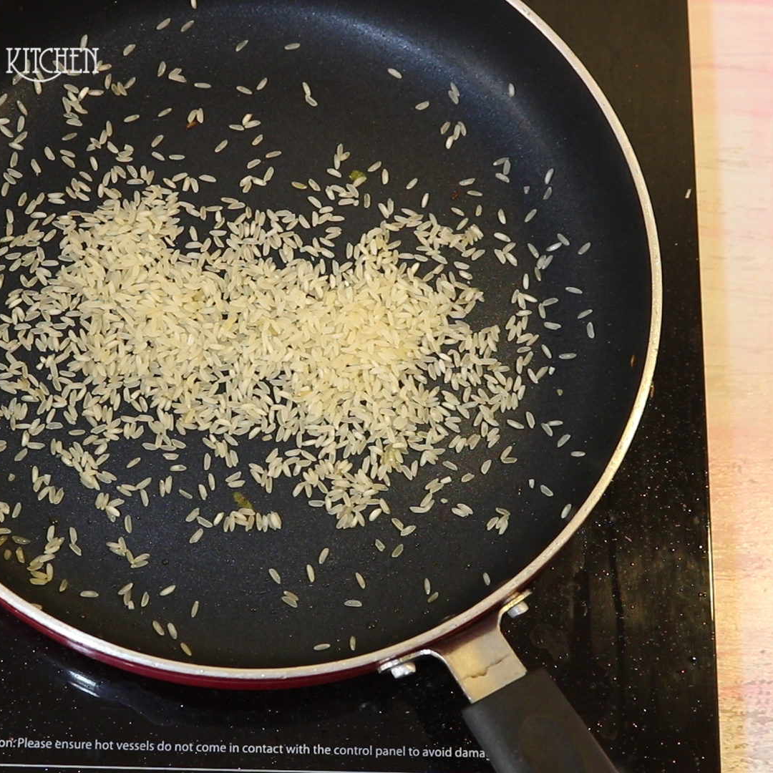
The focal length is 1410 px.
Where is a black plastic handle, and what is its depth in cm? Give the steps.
Pixel: (535, 731)
Endpoints: (469, 706), (614, 766)
Span in pixels = √((614 − 469)² + (766 − 706)²) = 157 px
True span ≈ 4.4 cm
Depth = focal length × true span ÷ span in pixels = 1410 × 4.4 ÷ 157 = 39.5 cm
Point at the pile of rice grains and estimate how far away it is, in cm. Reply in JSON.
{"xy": [209, 333], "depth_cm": 45.4}
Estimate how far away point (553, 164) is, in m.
0.481
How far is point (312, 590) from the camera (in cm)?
44.0
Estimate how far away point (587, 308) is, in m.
0.468
